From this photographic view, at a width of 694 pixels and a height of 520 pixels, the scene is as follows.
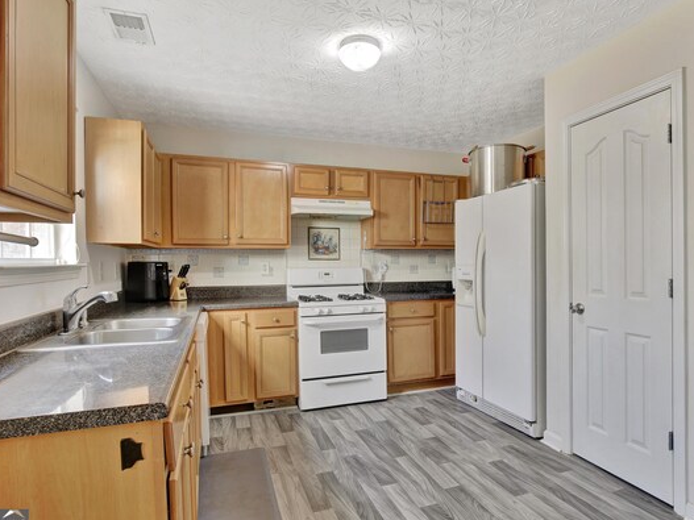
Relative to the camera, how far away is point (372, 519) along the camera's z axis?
1918mm

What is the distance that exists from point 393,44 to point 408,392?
2.87 metres

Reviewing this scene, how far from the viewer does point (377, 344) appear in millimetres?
3487

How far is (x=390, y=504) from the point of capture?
2027 mm

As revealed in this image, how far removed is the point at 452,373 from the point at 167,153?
3260 mm

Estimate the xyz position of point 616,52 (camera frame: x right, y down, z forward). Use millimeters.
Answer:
(1453, -1118, 2083)

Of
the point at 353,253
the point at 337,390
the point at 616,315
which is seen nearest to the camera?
the point at 616,315

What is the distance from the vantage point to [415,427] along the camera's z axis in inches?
116

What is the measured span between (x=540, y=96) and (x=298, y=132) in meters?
2.06

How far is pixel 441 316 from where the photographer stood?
3.80 meters

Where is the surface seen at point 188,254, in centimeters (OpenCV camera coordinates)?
(-141, -5, 368)

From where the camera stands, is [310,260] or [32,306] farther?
[310,260]

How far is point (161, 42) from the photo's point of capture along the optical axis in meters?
2.21

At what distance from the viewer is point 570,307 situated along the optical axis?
238 centimetres

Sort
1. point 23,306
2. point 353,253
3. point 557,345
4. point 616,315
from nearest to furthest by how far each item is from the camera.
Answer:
point 23,306, point 616,315, point 557,345, point 353,253

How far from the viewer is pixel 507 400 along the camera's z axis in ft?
9.35

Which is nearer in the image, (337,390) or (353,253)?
(337,390)

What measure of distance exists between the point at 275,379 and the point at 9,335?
79.2 inches

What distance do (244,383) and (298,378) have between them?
43 cm

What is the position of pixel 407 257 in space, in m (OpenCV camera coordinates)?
(0.66, -0.03, 4.31)

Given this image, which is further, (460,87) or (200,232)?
(200,232)

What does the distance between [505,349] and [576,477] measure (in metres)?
0.90

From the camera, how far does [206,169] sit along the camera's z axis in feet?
11.3
